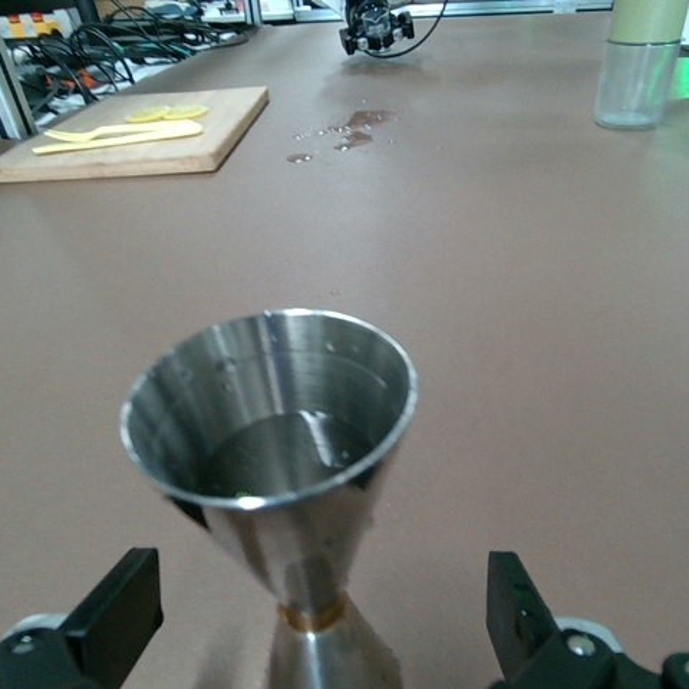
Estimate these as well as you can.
- How far is it from the fingertips to the jigger seen at <273, 460>?
A) 0.114 m B) 0.066 m
- B
